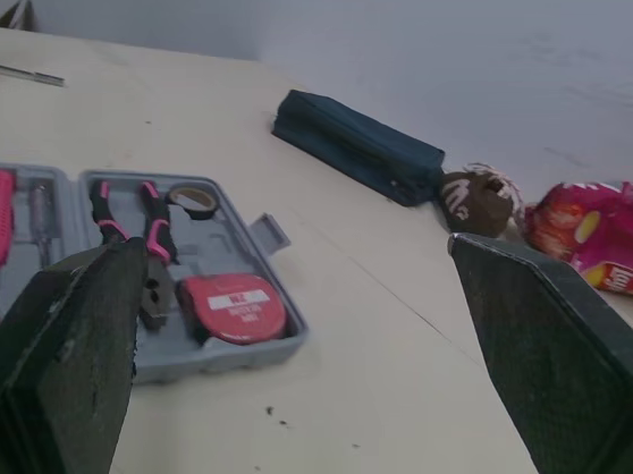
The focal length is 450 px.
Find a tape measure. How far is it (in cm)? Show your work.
Position in the image: (236, 309)
Opposite edges: (184, 313), (282, 306)
Size in pixels = √((282 − 184)² + (313 − 306)²) = 98 px
True size ≈ 6.0 cm
Distance = focal length × true size ÷ size in pixels = 450 × 6.0 ÷ 98 = 27.6 cm
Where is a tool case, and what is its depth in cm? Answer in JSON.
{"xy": [216, 246], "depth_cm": 33.6}
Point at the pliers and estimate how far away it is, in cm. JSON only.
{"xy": [158, 233], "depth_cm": 31.2}
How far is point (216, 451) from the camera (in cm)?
21.1
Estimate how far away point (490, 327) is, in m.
0.085
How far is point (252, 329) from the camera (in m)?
0.257
